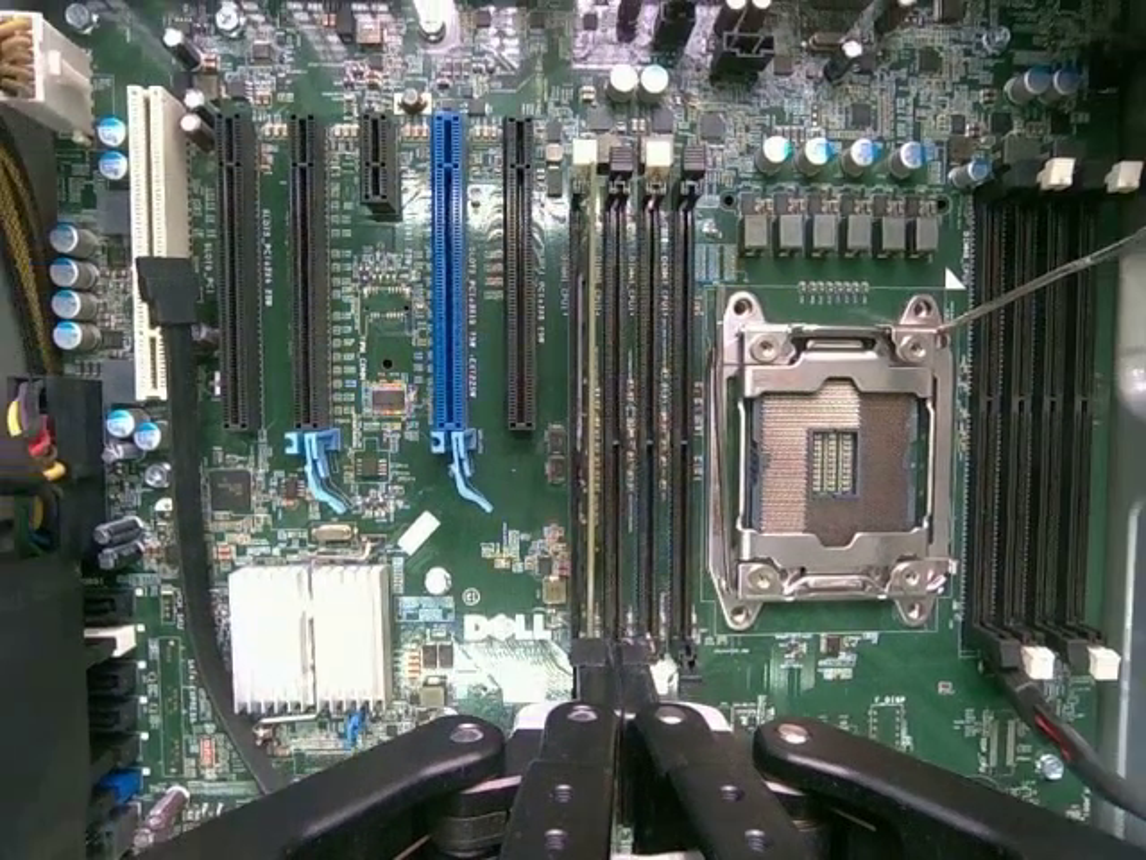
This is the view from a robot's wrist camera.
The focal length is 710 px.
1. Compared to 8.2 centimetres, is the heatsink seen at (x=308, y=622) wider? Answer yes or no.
No.
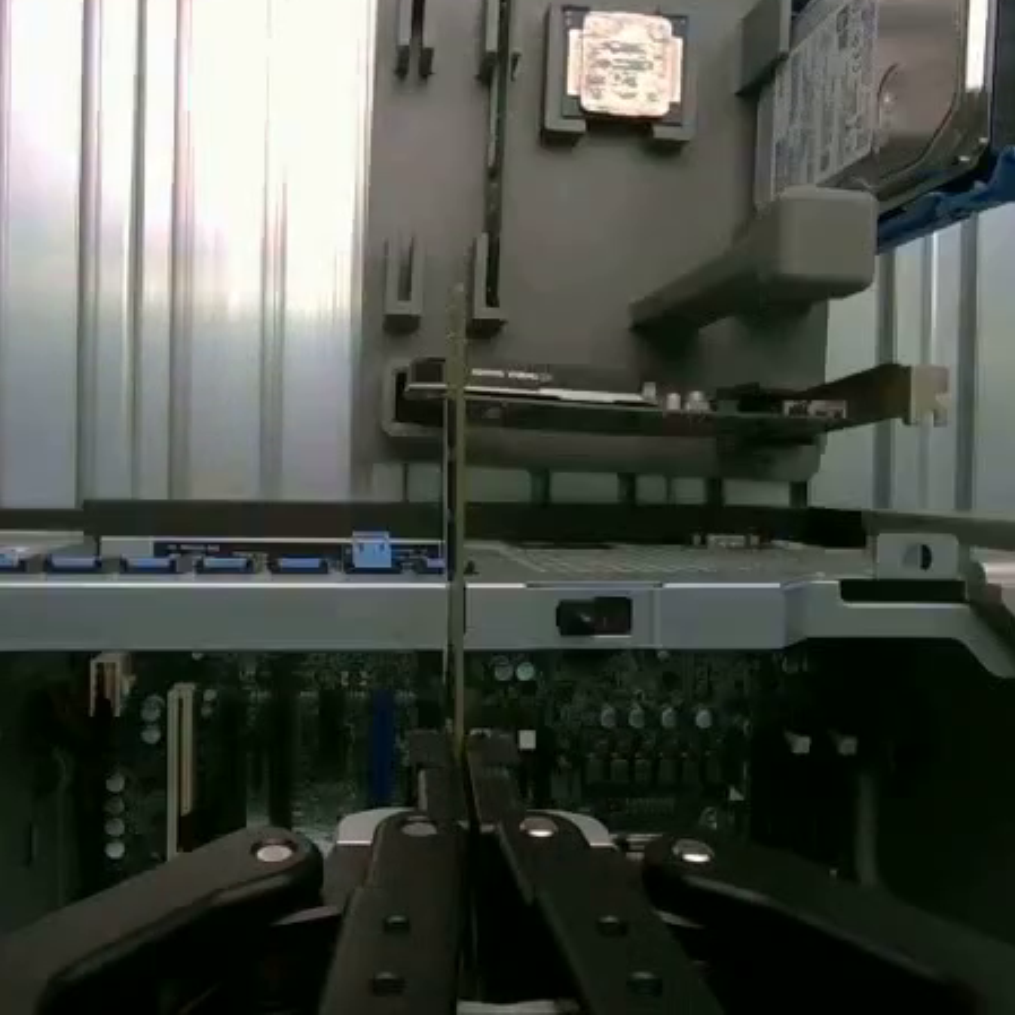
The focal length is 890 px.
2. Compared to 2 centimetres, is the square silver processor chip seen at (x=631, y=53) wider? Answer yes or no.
Yes.
